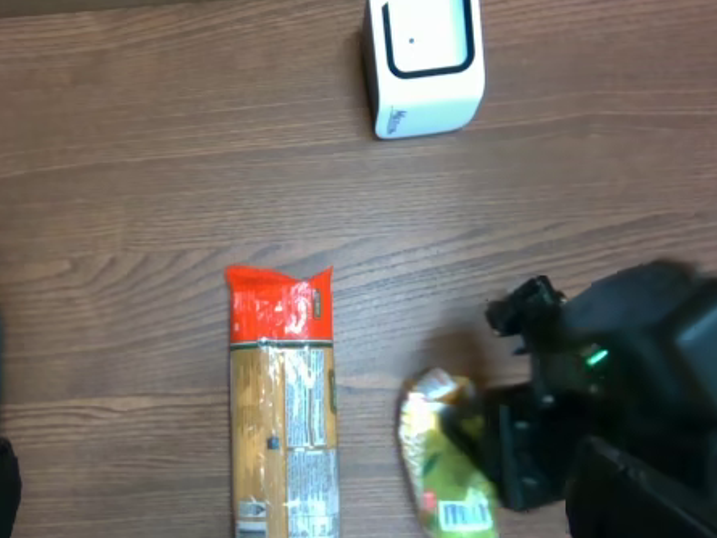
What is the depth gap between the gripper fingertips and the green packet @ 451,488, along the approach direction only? 21.7 centimetres
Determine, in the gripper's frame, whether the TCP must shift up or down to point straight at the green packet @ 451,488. down
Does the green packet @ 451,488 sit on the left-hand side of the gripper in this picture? no
